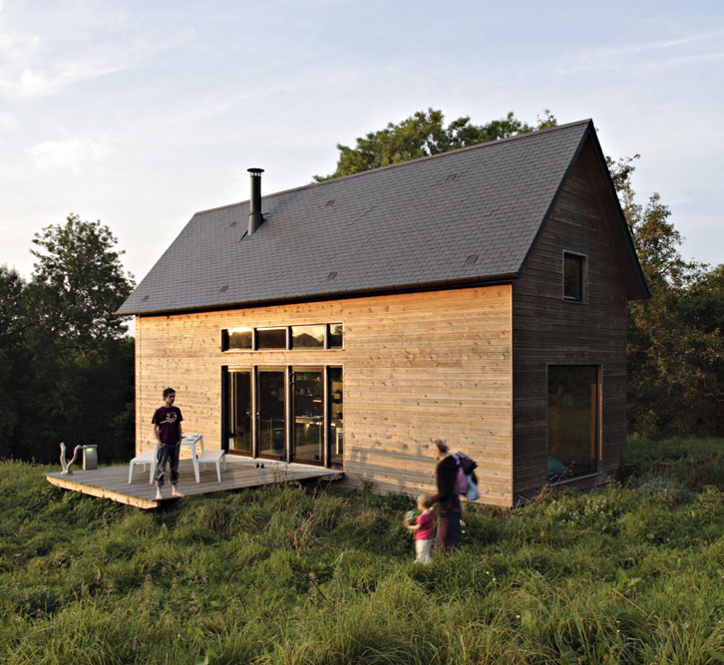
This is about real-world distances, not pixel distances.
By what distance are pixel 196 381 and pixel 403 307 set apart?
21.4 feet

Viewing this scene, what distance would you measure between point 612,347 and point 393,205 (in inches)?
220

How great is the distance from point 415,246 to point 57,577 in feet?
26.3

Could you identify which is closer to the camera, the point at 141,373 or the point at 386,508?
the point at 386,508

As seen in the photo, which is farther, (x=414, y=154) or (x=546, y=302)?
(x=414, y=154)

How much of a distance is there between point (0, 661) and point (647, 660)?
4.11m

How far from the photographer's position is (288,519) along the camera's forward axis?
27.8ft

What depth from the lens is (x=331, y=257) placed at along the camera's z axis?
43.3 ft

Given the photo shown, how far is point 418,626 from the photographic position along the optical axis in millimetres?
4207

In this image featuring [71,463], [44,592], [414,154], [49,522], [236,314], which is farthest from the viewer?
[414,154]

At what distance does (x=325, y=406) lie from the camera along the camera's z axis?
41.5 ft

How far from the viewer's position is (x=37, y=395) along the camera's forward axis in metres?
29.7

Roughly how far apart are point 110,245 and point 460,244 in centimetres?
2813

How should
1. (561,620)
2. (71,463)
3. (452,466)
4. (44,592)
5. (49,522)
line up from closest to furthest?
(561,620), (44,592), (452,466), (49,522), (71,463)

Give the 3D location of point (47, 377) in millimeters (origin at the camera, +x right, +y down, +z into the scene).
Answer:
(-15303, 2183, 29766)

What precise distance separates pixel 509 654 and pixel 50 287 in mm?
33119

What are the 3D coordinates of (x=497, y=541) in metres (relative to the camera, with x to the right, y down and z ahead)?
(1.76, 2.72, 7.96)

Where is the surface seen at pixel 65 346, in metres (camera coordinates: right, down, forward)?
(-15.10, 0.71, 31.14)

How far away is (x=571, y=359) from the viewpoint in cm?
1162

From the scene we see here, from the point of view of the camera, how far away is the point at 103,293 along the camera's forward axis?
109 feet

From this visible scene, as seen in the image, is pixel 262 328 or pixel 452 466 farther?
pixel 262 328

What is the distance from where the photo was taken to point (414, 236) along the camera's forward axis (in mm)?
12070

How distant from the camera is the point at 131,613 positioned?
15.9ft
